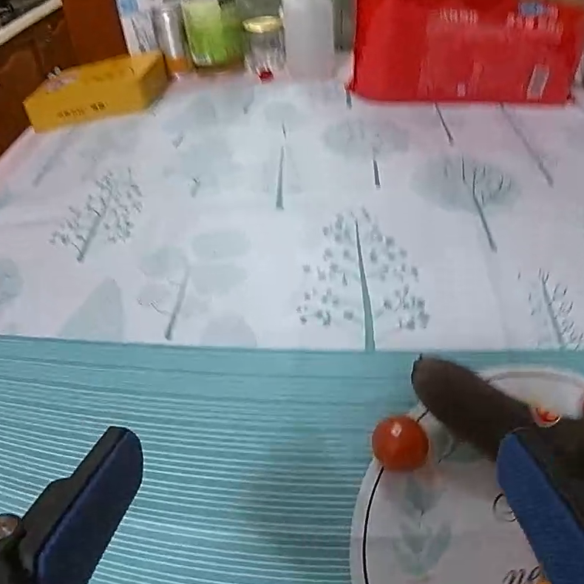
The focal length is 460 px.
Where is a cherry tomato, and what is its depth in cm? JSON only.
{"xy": [397, 441], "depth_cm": 20.7}
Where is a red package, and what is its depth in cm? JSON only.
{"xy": [438, 44], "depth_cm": 39.6}
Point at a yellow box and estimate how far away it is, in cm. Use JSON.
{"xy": [122, 84], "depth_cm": 46.2}
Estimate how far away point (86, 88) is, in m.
0.46
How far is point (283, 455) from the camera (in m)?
0.23
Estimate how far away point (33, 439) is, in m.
0.23
